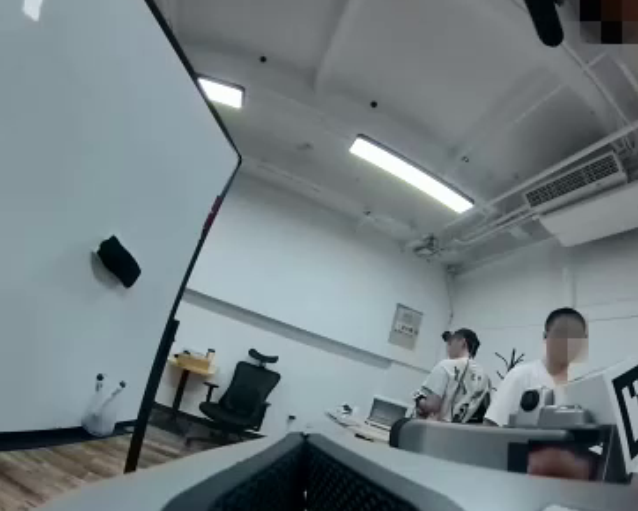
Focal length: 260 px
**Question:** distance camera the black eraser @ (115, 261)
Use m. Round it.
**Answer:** It's roughly 0.5m from the lens.

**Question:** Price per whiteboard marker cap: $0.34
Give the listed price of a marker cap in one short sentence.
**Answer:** The listed price of a marker cap is $0.34.

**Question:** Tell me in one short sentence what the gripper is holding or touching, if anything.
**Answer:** The gripper does not appear to be holding anything.

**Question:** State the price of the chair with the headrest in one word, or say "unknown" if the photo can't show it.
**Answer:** Unknown

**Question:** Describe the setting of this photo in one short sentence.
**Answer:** It is an indoor office or workroom with white walls, a wooden floor and ceiling lights.

